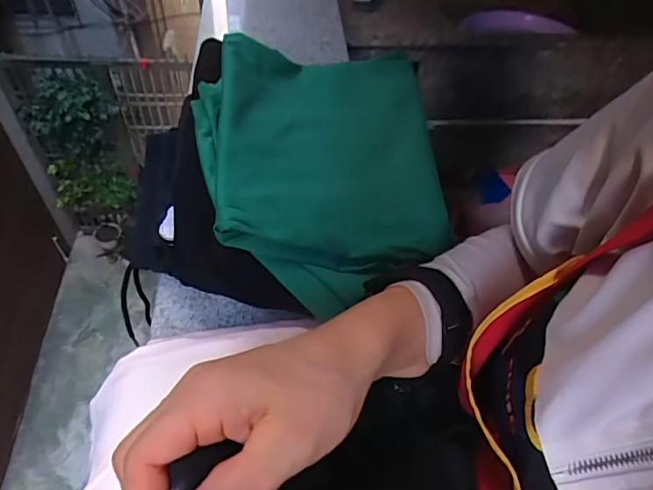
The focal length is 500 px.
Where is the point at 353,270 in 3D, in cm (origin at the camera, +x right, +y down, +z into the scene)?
(1.9, 1.9, 36.0)

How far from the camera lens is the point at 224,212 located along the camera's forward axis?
1.073 feet

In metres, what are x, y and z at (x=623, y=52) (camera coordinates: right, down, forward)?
(0.672, -0.434, 1.126)

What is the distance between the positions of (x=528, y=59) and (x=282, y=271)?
3.396 feet

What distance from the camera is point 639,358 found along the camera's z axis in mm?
182

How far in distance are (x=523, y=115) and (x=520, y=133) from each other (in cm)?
12.9

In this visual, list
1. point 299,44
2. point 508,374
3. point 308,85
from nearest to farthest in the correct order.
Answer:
point 508,374
point 308,85
point 299,44

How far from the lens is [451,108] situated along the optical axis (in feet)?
3.870

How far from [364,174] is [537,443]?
23.9 cm

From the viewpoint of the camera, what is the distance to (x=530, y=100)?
121.4 centimetres

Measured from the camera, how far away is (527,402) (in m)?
0.212

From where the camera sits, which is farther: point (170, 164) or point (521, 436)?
point (170, 164)

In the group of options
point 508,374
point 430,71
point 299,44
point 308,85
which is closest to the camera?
point 508,374

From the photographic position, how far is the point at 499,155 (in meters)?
1.412

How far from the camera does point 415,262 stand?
0.361 metres

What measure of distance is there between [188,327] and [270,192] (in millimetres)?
124

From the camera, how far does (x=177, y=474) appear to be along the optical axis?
0.183 metres

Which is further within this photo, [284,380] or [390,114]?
[390,114]

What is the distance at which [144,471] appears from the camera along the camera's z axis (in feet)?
0.587

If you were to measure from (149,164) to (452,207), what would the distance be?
1275 mm

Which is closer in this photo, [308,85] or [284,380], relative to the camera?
[284,380]

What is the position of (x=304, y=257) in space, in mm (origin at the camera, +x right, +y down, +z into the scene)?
(-15, 9, 345)

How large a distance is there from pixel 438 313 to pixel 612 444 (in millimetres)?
102
